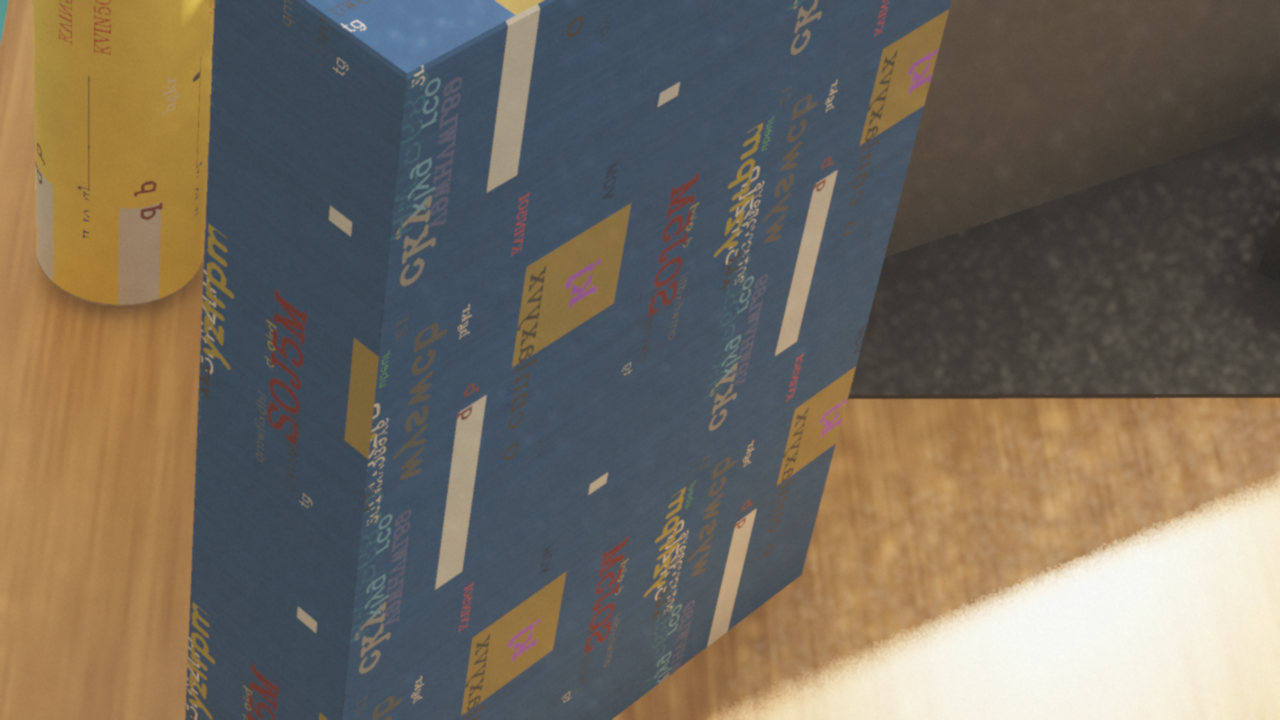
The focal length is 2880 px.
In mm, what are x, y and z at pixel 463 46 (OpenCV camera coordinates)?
(-35, -61, 563)

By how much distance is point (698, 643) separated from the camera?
83.7 cm

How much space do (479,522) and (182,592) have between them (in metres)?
0.178

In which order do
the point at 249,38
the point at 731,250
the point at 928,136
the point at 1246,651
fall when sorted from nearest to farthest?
the point at 249,38, the point at 731,250, the point at 1246,651, the point at 928,136

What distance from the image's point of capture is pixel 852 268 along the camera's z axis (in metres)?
0.768

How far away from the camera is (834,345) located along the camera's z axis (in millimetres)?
788

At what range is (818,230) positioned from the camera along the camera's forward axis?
738 mm

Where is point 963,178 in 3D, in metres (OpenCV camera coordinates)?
(0.109, -0.061, 0.973)

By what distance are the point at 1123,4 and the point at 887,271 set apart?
11.8 centimetres

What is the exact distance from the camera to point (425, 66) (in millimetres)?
557

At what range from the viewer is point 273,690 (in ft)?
2.318

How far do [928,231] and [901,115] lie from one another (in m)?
0.249

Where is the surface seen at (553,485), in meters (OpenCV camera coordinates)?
(-0.021, 0.031, 0.704)

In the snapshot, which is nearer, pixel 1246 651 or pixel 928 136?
pixel 1246 651

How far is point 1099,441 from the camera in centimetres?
93.0

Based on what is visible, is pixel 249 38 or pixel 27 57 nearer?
pixel 249 38

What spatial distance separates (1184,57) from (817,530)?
236 mm

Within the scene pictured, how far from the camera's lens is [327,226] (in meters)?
0.596

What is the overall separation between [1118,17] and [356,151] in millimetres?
446

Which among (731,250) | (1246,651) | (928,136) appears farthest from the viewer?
(928,136)

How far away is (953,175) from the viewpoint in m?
0.968

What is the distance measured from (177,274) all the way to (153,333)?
0.020 meters
